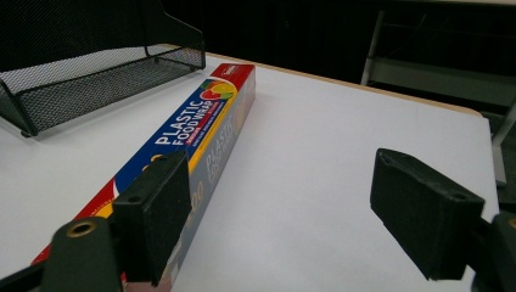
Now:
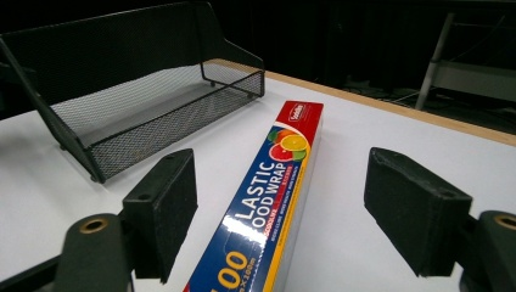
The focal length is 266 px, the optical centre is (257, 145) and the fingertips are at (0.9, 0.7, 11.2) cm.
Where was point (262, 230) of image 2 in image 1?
[185, 140]
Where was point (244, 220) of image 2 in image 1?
[170, 136]
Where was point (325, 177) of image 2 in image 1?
[256, 125]
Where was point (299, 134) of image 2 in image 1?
[229, 83]
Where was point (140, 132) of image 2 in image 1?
[75, 86]
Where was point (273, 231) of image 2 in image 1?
[195, 140]
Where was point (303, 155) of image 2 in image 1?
[230, 95]
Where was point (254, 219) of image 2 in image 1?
[180, 135]
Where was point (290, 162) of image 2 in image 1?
[217, 100]
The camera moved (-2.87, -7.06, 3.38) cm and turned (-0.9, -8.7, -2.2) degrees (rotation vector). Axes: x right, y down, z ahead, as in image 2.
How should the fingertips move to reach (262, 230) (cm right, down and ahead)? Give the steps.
Match in image 1: (185, 140)
Lens distortion: small
With the camera's turn undone = (185, 140) rotated by (0.9, 8.7, 2.2) degrees = (227, 134)
Shift in y = 134 - 230 = -96 px
Pixels from centre = 134 - 145 = -11 px
Depth = (focal length * move down - pixels from centre * move ahead) / shift = (266 * (-7.06) - (-11) * 3.38) / (-96) = (-1877.96 - (-37.18)) / (-96) = -1840.78 / (-96) = 19.2 cm
Right of the camera = (x - centre x) * depth / focal length = (262 - 257) * 19.2 / 266 = 0.4 cm
Down from the camera = (y - centre y) * depth / focal length = (230 - 145) * 19.2 / 266 = 6.1 cm
From the fingertips = (right, down, depth) - fingertips = (0.4, 6.1, 19.2) - (0.9, 0.7, 11.2) = (-0.5, 5.4, 8.0) cm
Between the fingers? no
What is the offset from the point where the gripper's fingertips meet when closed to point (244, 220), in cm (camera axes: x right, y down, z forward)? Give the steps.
Match in image 1: (170, 136)
Lens distortion: small
With the camera's turn undone = (170, 136) rotated by (0.9, 8.7, 2.2) degrees = (213, 130)
Shift in y = 130 - 220 = -90 px
Pixels from centre = 130 - 145 = -15 px
Depth = (focal length * move down - pixels from centre * move ahead) / shift = (266 * (-7.06) - (-15) * 3.38) / (-90) = (-1877.96 - (-50.7)) / (-90) = -1827.26 / (-90) = 20.3 cm
Right of the camera = (x - centre x) * depth / focal length = (244 - 257) * 20.3 / 266 = -1.0 cm
Down from the camera = (y - centre y) * depth / focal length = (220 - 145) * 20.3 / 266 = 5.7 cm
From the fingertips = (right, down, depth) - fingertips = (-1.0, 5.7, 20.3) - (0.9, 0.7, 11.2) = (-1.9, 5.0, 9.1) cm
Between the fingers? no
